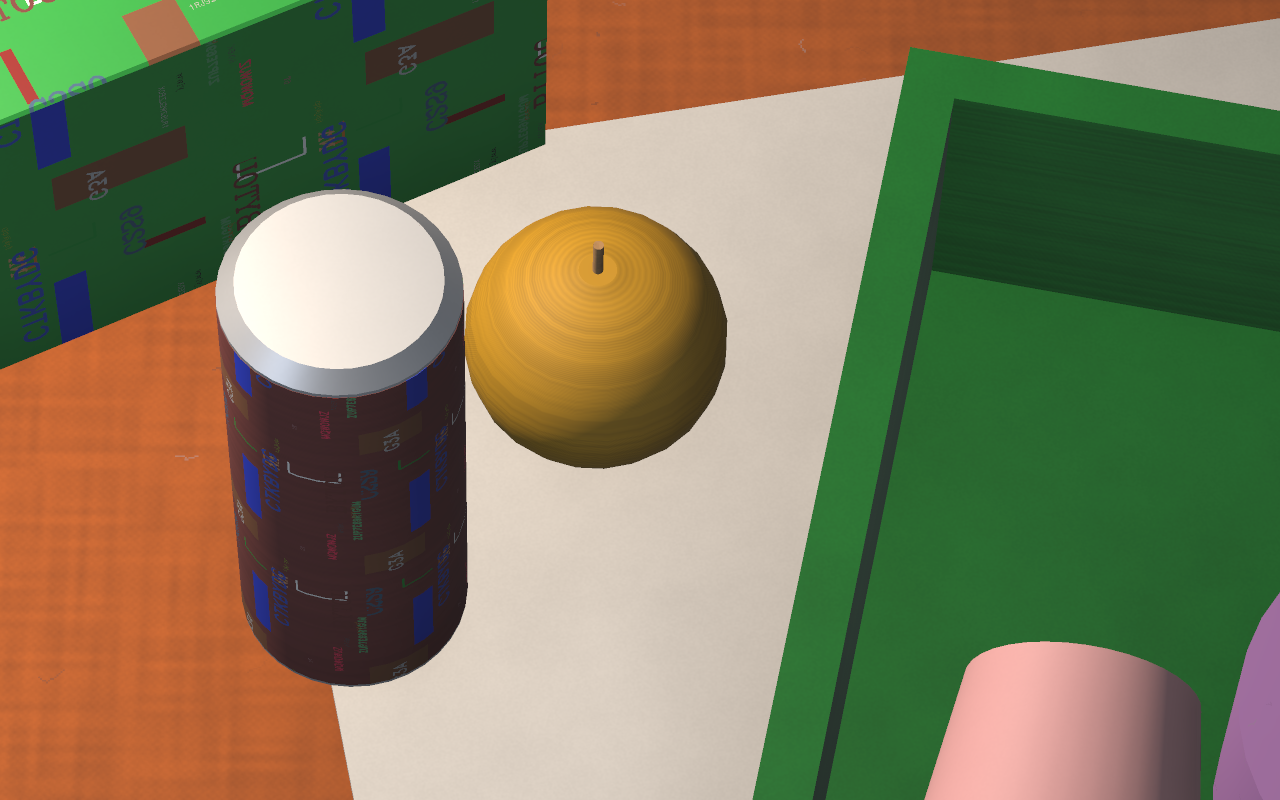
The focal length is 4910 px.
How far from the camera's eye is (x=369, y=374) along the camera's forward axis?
1.035 meters

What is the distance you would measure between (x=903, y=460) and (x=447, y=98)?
0.141m

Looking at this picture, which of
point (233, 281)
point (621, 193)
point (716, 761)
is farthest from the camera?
point (621, 193)

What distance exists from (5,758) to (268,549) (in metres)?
0.088

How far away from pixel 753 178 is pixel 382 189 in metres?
0.093

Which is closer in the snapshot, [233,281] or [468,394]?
[233,281]

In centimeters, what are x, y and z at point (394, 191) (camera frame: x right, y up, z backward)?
(-6.1, 5.1, -121.3)

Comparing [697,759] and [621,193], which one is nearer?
[697,759]

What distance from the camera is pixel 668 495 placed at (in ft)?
3.860

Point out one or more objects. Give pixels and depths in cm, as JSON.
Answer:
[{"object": "can", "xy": [346, 433], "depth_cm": 104.8}]

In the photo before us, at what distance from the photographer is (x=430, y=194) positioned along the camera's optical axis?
4.009 ft

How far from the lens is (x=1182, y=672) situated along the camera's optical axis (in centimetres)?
115.0

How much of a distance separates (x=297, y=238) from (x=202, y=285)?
15.6 cm

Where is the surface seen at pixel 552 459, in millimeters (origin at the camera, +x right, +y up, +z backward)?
(-21, -14, -1160)

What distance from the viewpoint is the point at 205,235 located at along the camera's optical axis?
118.8cm

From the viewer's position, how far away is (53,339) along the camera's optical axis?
119.1 centimetres

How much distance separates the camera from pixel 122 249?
3.855 ft

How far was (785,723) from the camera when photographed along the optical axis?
1058mm
